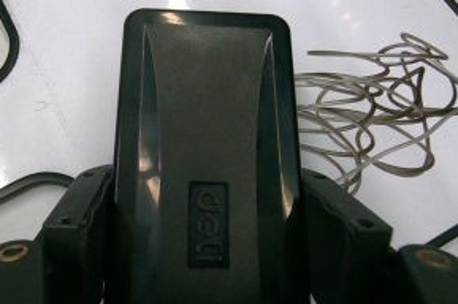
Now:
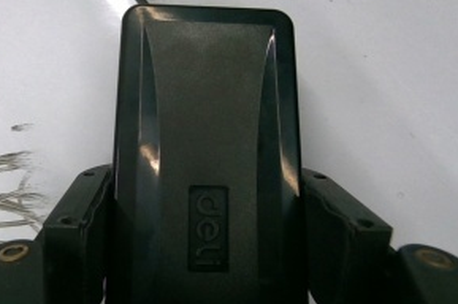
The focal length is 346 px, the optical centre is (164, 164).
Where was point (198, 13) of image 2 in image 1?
moved
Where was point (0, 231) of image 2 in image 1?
hidden
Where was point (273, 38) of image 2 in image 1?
moved
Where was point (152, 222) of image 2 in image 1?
moved
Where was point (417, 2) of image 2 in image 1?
out of view
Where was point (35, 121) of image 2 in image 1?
[320, 46]
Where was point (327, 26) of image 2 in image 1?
out of view
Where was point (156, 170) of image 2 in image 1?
moved
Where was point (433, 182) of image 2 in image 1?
out of view
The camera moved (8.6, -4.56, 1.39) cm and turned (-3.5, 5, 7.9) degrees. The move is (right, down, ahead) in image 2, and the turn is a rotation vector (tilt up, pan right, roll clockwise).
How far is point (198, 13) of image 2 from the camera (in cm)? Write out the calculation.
Same point in image 1: it moved, so can't triangulate
Estimated depth ≈ 8.6 cm
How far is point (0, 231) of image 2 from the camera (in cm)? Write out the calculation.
Same point in image 1: hidden, so can't triangulate
Estimated depth ≈ 11.2 cm
